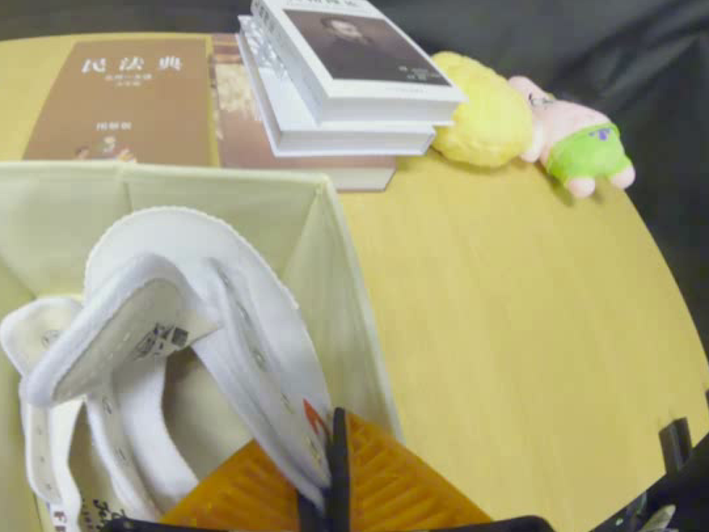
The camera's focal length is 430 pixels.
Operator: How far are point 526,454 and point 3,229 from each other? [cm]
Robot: about 44.3 cm
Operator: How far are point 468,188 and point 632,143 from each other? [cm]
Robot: about 90.7 cm
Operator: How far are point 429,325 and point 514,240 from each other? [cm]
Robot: about 18.7 cm
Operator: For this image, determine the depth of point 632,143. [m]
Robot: about 1.025 m
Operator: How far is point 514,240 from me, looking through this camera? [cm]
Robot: about 48.6 cm
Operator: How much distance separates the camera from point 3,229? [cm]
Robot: about 16.9 cm
